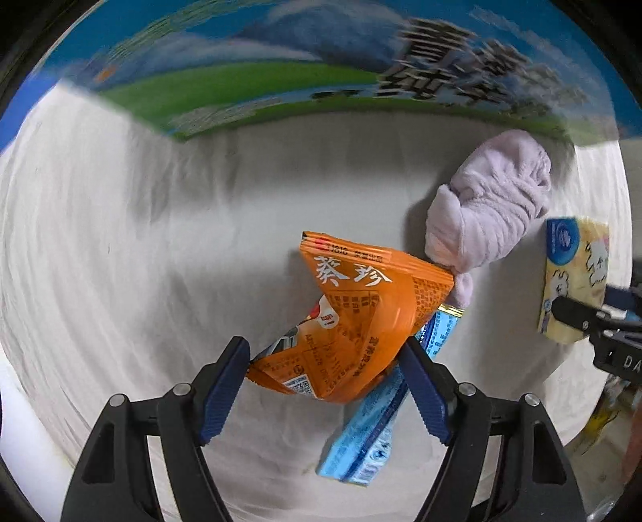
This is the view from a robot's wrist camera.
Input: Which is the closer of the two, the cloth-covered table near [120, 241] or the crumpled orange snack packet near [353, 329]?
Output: the crumpled orange snack packet
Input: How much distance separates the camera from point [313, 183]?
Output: 13.1 cm
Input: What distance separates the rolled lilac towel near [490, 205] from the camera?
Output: 9.6 cm
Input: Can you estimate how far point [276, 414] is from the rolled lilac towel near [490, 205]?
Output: 16.9 cm
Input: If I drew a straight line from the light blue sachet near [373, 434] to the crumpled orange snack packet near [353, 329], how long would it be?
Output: 8.0 cm
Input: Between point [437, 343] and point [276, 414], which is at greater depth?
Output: point [276, 414]
